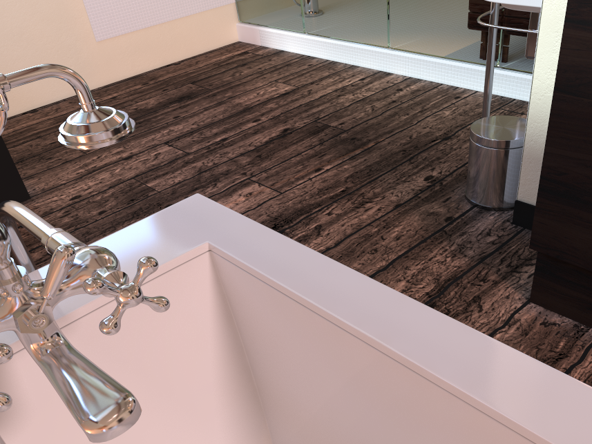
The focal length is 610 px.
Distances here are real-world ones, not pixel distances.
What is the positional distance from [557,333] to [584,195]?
16.5 inches

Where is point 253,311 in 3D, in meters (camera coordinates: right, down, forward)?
(-0.07, 0.14, 0.93)

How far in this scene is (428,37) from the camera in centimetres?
325

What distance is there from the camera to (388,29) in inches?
135

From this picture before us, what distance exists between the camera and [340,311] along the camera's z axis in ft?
2.50

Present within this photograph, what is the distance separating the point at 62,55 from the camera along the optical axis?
11.8ft

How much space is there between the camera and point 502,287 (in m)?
1.80

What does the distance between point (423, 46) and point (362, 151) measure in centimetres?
97

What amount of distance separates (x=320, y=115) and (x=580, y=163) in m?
1.82

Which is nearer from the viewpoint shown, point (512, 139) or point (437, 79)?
point (512, 139)

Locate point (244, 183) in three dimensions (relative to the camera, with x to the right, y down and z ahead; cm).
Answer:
(-21, -16, 253)

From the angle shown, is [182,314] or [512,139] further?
[512,139]

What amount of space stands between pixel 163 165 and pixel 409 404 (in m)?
2.20

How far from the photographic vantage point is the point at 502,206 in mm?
2140

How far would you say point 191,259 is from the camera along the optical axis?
92cm

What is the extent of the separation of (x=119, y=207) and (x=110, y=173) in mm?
341

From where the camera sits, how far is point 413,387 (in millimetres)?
706

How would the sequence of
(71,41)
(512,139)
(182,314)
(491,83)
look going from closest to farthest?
(182,314) < (512,139) < (491,83) < (71,41)

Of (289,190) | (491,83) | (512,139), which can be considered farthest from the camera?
(289,190)

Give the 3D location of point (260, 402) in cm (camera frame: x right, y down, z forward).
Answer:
(-6, 31, 106)

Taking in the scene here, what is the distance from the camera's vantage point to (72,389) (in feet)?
1.88

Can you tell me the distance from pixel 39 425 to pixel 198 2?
3707 millimetres

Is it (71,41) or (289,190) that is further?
(71,41)
